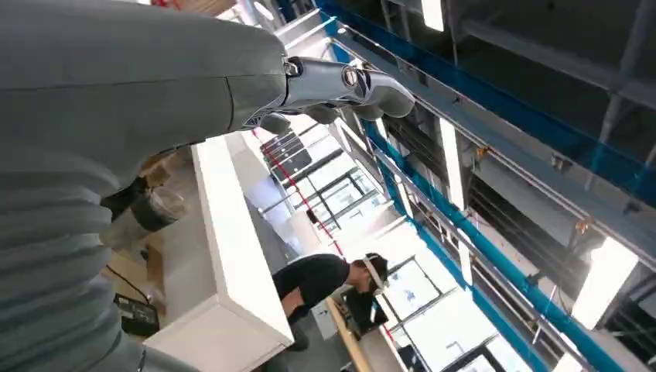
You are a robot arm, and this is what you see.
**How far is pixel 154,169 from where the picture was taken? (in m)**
Around 0.942 m.

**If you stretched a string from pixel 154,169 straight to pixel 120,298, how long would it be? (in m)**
Approximately 0.440 m.

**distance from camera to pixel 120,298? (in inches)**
About 23.8 in.

